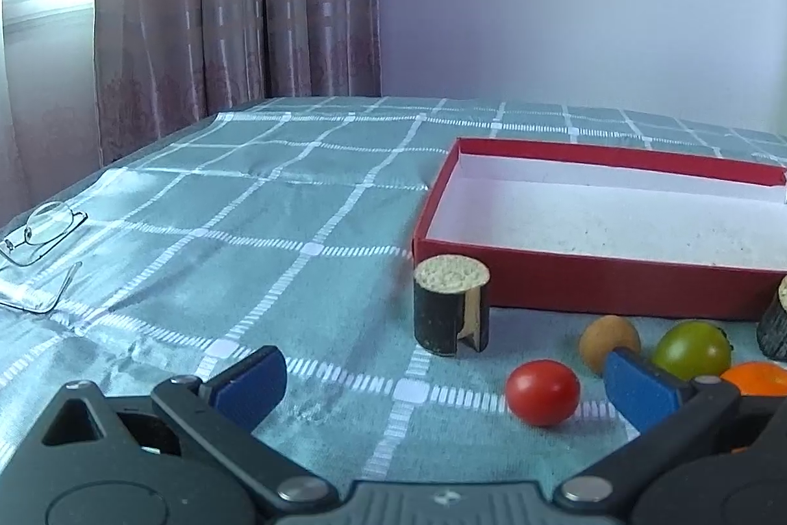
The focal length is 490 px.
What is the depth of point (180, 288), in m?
0.245
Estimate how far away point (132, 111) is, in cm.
74.8
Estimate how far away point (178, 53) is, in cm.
80.5
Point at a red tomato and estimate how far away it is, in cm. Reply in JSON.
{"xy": [541, 391], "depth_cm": 16.5}
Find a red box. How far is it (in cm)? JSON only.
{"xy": [573, 227], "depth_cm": 31.8}
